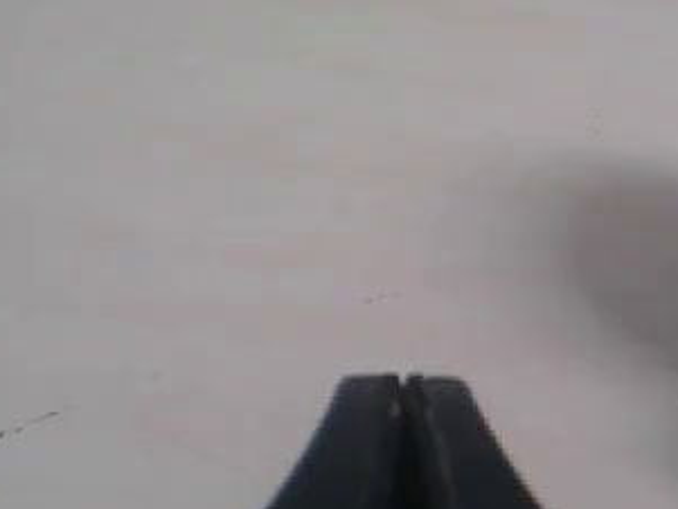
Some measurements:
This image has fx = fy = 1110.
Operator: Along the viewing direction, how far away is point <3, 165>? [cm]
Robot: About 42.6 cm
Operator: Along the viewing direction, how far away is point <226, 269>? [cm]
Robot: About 39.2 cm
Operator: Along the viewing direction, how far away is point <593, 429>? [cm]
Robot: About 34.5 cm
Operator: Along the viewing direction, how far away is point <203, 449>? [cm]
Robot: About 33.0 cm
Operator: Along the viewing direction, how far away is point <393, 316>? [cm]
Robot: About 38.0 cm
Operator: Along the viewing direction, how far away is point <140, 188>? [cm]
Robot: About 42.2 cm
